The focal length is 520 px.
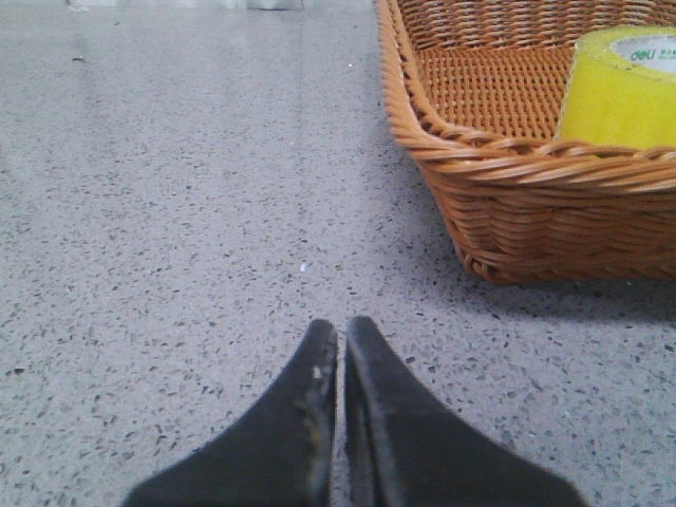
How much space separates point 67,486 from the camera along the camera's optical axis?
138mm

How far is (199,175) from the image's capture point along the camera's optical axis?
10.95 inches

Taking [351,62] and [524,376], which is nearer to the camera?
[524,376]

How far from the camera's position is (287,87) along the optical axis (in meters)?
0.394

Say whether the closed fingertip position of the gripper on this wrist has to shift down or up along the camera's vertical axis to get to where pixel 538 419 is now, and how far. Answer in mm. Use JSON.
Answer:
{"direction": "down", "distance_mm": 22}

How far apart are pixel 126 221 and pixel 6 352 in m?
0.081

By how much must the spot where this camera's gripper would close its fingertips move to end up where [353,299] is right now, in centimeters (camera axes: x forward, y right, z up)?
(8.0, 0.6, 0.8)

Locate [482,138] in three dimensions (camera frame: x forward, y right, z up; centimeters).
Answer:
(15.1, 4.1, 2.7)

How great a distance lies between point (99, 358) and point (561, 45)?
0.405 meters

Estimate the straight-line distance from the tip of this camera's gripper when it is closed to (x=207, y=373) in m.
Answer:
0.068

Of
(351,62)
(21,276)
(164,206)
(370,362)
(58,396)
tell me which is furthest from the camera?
(351,62)

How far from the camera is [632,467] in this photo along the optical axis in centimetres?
14.1

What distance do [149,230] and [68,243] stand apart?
0.110 ft

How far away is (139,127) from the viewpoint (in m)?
0.331

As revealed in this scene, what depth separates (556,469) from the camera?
5.53 inches

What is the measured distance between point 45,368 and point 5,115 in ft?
0.813

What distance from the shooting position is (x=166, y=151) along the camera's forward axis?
302 millimetres

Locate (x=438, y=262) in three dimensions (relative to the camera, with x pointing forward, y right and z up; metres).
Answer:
(0.215, 0.041, -0.012)

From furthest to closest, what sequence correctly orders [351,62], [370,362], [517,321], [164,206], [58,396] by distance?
[351,62]
[164,206]
[517,321]
[58,396]
[370,362]

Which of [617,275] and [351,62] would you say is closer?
[617,275]

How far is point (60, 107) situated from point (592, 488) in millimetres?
371

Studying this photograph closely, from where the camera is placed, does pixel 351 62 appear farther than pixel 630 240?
Yes

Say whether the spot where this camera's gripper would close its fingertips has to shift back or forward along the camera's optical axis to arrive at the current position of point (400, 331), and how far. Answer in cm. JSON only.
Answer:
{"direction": "forward", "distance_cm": 6.7}

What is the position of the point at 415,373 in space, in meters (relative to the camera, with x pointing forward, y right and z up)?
(0.167, 0.025, -0.045)

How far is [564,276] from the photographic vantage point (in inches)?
7.70

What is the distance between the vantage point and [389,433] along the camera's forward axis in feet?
0.219

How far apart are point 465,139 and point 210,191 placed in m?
0.152
